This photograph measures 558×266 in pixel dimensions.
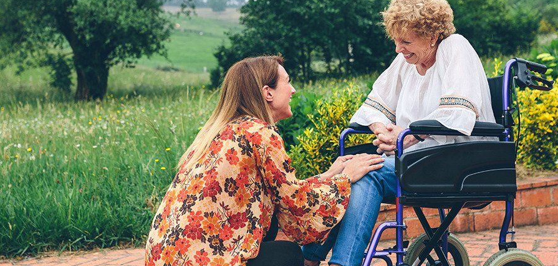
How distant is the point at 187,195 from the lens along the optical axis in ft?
7.76

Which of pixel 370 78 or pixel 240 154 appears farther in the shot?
pixel 370 78

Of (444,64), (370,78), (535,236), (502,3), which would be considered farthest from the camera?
(502,3)

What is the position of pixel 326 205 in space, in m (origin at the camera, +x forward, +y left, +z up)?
(2.47, -0.19, -0.29)

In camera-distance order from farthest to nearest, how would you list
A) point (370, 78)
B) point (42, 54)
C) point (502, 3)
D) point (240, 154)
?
point (502, 3)
point (42, 54)
point (370, 78)
point (240, 154)

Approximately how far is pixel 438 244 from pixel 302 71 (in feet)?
58.7

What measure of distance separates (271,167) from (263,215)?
0.76 feet

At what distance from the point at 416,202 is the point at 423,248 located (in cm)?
70

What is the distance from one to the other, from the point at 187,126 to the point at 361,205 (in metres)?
4.10

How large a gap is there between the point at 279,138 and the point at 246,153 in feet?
0.47

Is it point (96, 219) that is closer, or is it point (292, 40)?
point (96, 219)

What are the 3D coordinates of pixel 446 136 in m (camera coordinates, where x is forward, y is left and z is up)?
(2.79, -0.75, -0.02)

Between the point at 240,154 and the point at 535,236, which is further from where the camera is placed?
the point at 535,236

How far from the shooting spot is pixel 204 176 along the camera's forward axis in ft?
7.73

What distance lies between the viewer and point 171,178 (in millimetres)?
5371

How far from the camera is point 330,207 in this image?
97.5 inches

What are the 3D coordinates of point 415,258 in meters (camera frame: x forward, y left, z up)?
(3.15, -0.69, -0.64)

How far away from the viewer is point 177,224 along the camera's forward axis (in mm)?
2347

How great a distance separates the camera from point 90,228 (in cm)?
482

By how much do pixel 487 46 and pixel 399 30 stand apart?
1814 cm

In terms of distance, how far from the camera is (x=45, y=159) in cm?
585

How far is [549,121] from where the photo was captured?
523cm

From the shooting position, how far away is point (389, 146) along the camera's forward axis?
115 inches
